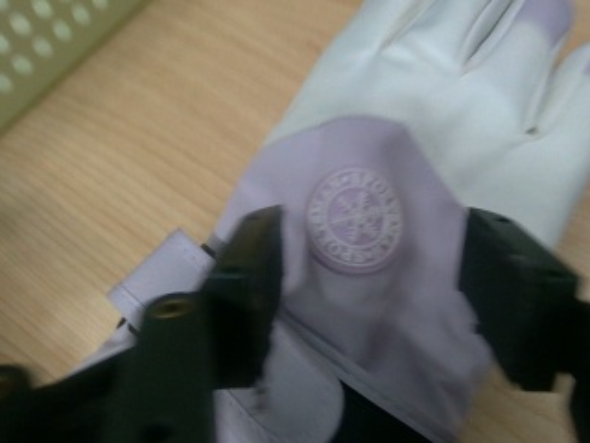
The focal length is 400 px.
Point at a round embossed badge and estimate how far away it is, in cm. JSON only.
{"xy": [354, 211], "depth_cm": 10.8}
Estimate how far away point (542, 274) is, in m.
0.068
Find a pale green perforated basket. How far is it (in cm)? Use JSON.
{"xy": [17, 41], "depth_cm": 21.6}
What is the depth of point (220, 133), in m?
0.218
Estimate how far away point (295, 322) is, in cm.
10.4
